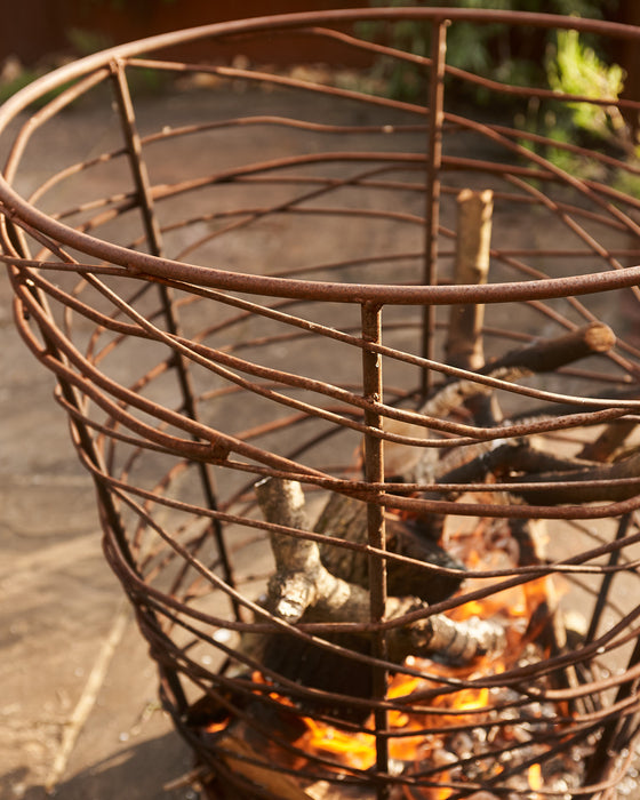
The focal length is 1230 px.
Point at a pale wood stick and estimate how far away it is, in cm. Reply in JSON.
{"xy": [471, 273], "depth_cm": 95.2}
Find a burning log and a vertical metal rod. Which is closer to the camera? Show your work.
Burning log: at (350, 598), depth ≈ 78.6 cm
Vertical metal rod: at (166, 294), depth ≈ 89.8 cm
Comparison: 78.6 < 89.8
Answer: burning log
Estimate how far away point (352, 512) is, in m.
0.869
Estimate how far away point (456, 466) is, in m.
0.836
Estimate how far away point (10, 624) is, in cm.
111.5
